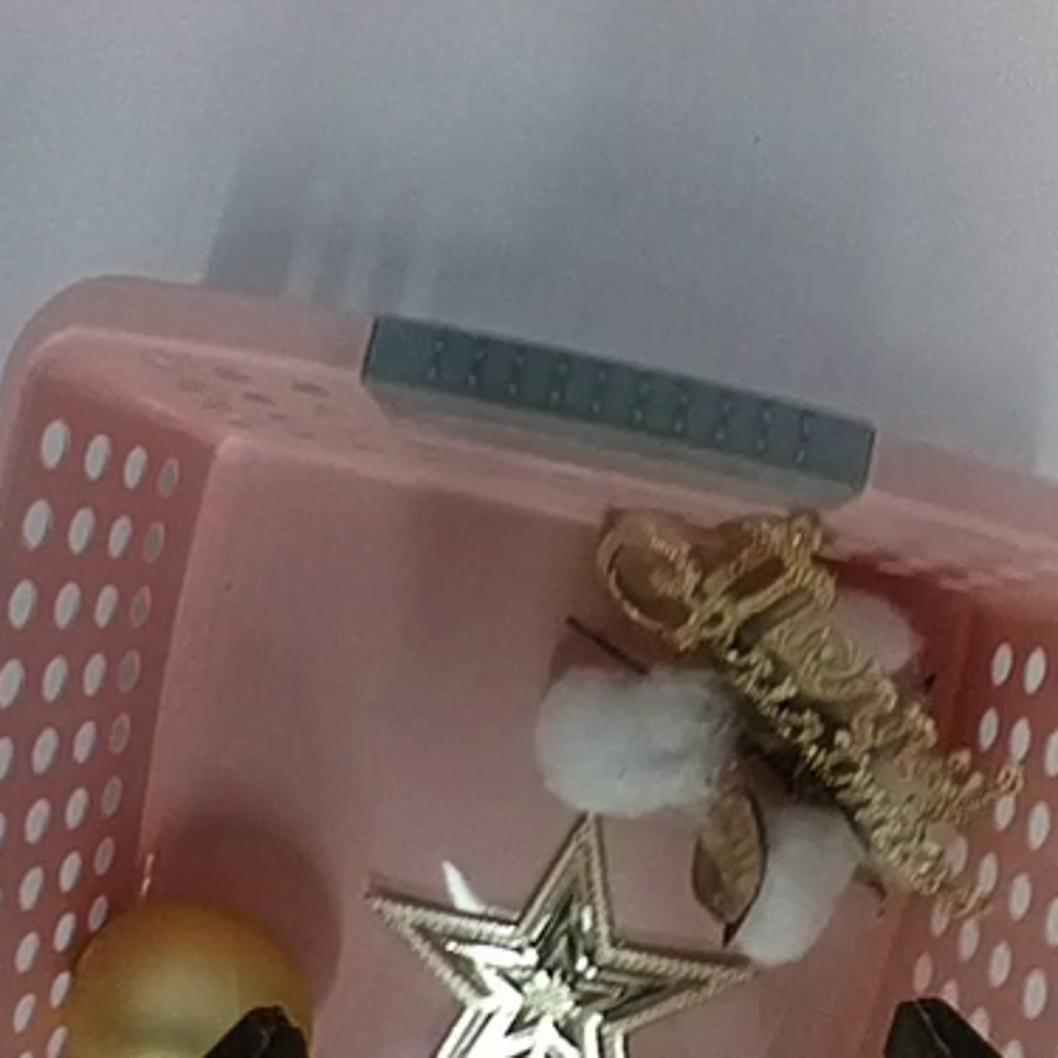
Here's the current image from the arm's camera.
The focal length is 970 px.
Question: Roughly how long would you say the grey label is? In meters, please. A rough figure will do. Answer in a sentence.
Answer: The longest visible dimension of the grey label is 0.08 m.

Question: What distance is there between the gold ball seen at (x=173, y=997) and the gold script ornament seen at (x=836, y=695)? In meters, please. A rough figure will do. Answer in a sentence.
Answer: As the crow flies, the gold ball to the gold script ornament is 0.16 m.

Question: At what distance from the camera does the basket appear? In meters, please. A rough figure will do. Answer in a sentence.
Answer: The basket sits 0.19 m from the camera.

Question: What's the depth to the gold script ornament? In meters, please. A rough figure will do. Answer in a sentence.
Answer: The distance between the camera and the gold script ornament comes out to 0.20 m.

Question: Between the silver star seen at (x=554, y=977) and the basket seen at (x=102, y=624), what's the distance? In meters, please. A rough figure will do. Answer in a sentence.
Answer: The distance separating the silver star and the basket is roughly 0.13 m.

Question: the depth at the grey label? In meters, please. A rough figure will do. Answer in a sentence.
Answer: Relative to the camera, the grey label sits at a depth of 0.14 m.

